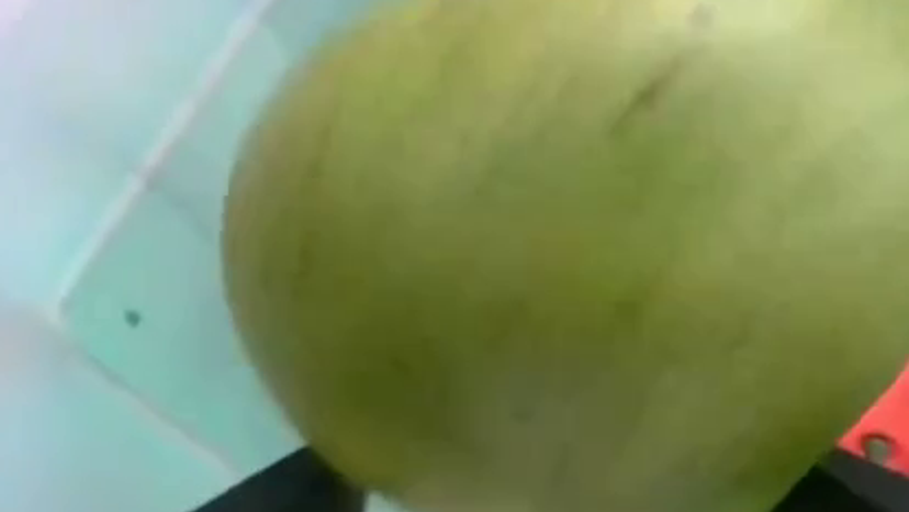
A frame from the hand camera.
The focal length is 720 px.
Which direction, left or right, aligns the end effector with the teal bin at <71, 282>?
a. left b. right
a.
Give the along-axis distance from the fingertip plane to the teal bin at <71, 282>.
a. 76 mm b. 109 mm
a.
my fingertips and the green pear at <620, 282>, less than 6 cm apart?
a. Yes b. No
a.
